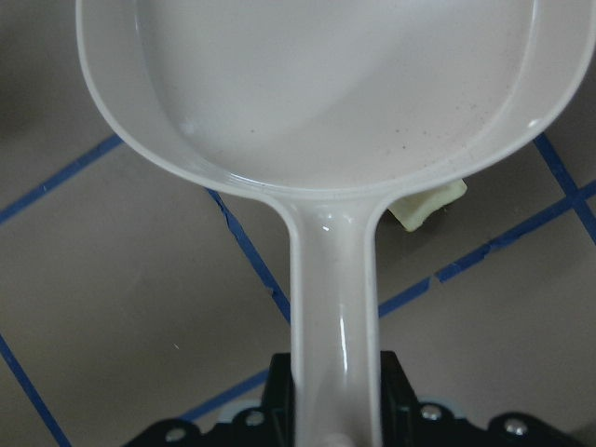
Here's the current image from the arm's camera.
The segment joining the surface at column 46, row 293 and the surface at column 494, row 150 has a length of 372 millimetres.
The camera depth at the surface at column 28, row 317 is 381 millimetres.
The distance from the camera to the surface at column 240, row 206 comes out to 360 millimetres.
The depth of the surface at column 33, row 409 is 387 millimetres.
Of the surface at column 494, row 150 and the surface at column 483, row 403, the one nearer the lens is the surface at column 494, row 150.
